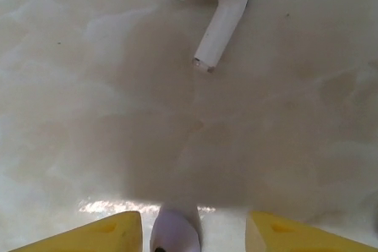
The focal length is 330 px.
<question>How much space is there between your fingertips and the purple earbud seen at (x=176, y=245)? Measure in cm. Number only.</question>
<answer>0.8</answer>
